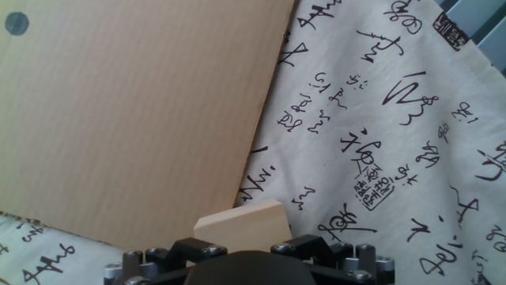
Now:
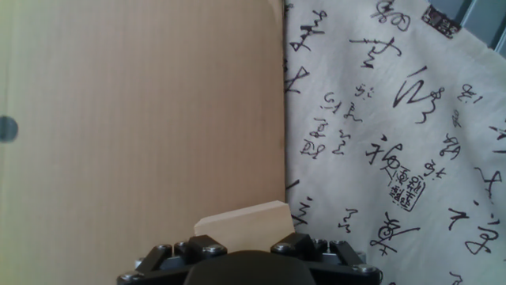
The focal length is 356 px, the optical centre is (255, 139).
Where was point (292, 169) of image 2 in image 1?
[264, 135]
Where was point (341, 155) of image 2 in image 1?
[315, 134]
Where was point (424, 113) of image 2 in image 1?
[411, 115]
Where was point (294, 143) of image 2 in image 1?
[273, 111]
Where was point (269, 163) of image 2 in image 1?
[242, 121]
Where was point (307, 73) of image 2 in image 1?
[305, 49]
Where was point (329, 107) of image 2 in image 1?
[317, 86]
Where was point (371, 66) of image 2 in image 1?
[371, 61]
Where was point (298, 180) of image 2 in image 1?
[266, 147]
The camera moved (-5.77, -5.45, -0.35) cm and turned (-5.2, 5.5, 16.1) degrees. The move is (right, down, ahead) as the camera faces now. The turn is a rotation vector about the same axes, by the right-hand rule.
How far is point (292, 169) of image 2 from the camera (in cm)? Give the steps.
In image 1: (264, 135)
Lens distortion: small
Corrected for the turn = (264, 135) rotated by (5.2, -5.5, -16.1) degrees = (224, 105)
Disparity in x = 224 - 292 = -68 px
Pixels from centre = 224 - 255 = -31 px
Depth = (focal length * move right - pixels from centre * move ahead) / disparity = (356 * (-5.77) - (-31) * (-0.35)) / (-68) = (-2054.12 - 10.85) / (-68) = -2064.97 / (-68) = 30.4 cm
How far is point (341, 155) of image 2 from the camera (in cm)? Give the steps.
In image 1: (315, 134)
Lens distortion: small
Corrected for the turn = (315, 134) rotated by (5.2, -5.5, -16.1) degrees = (273, 91)
Disparity in x = 273 - 341 = -68 px
Pixels from centre = 273 - 255 = 18 px
Depth = (focal length * move right - pixels from centre * move ahead) / disparity = (356 * (-5.77) - 18 * (-0.35)) / (-68) = (-2054.12 - (-6.3)) / (-68) = -2047.82 / (-68) = 30.1 cm
